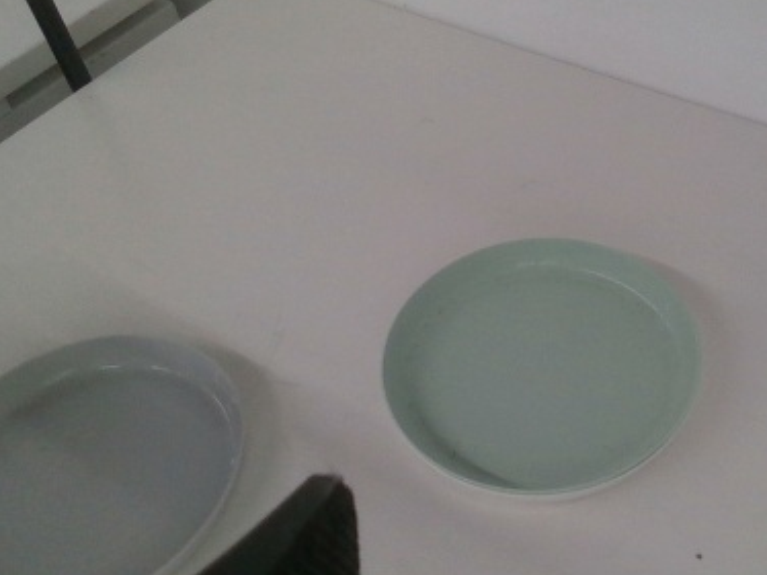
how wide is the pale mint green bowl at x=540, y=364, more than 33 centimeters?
No.

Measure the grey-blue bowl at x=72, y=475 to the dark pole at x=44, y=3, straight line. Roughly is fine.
42 centimeters.

